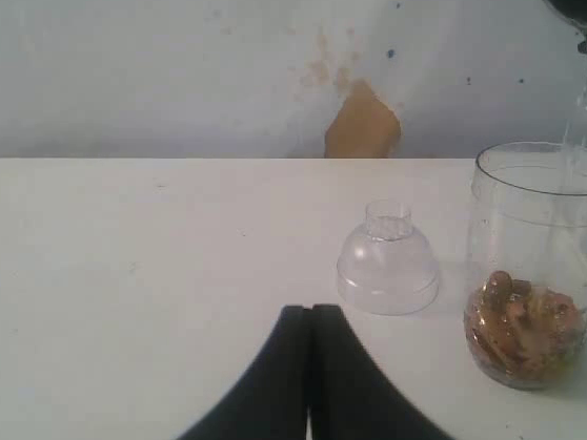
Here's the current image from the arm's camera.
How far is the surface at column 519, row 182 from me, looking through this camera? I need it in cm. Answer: The depth is 27.0 cm.
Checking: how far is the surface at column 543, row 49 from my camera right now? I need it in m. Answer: Around 0.533 m.
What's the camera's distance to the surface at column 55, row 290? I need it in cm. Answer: Roughly 39.9 cm.
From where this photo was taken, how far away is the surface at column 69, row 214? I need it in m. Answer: Roughly 0.507 m.
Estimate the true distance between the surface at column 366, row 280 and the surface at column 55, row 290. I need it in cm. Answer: Around 23.3 cm, point to point.
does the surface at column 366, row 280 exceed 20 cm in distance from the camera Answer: Yes.
